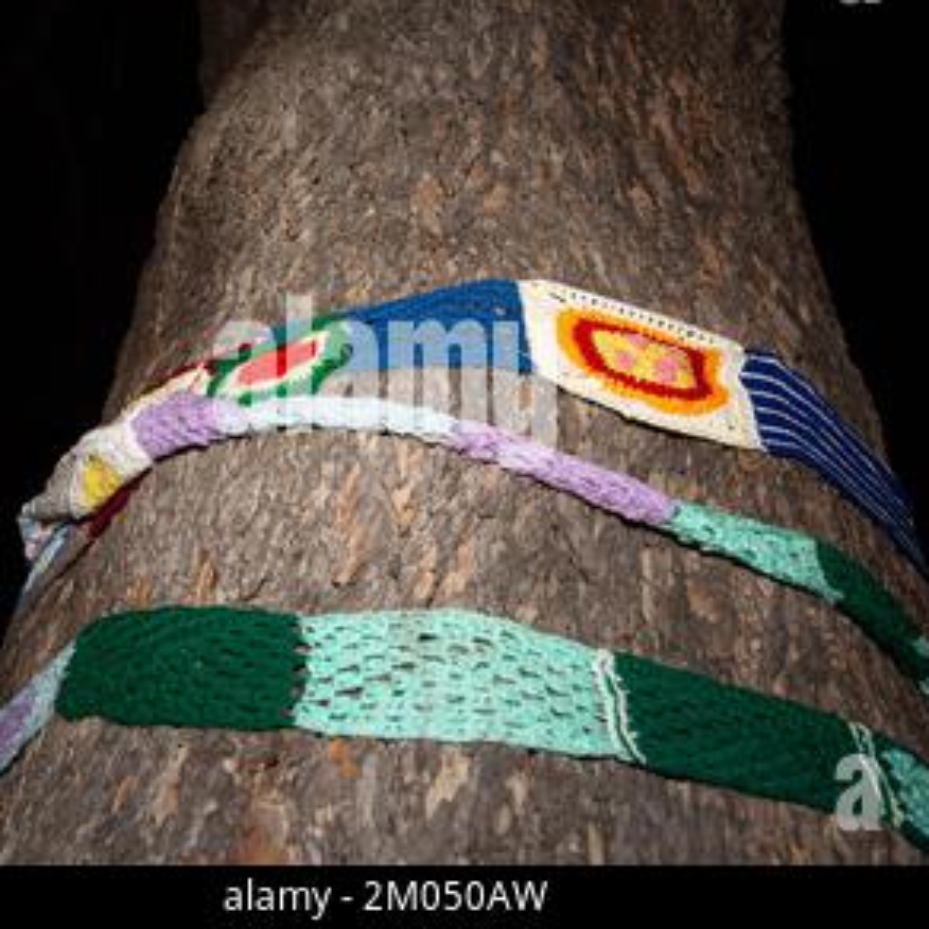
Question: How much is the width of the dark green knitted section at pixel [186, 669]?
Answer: Around 2.7 inches.

